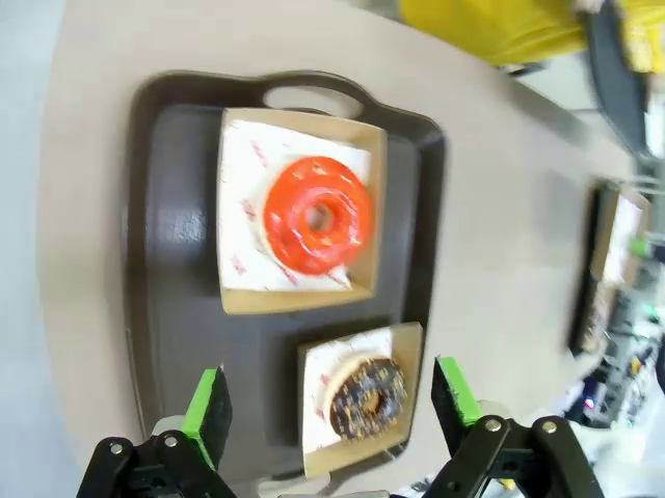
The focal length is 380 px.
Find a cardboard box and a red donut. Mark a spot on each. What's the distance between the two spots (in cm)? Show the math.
Cardboard box: pixel (361, 135), depth ≈ 30.1 cm
Red donut: pixel (317, 208), depth ≈ 28.9 cm
Difference across the image ≈ 7.2 cm
Depth difference = 30.1 - 28.9 = 1.2 cm
Distance = √(difference across the image² + depth difference²) = √(7.2² + 1.2²) = 7.3 cm
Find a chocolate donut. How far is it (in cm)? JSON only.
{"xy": [368, 404], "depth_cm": 35.1}
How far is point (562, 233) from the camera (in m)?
0.566
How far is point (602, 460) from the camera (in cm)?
68.9
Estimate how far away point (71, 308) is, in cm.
23.1
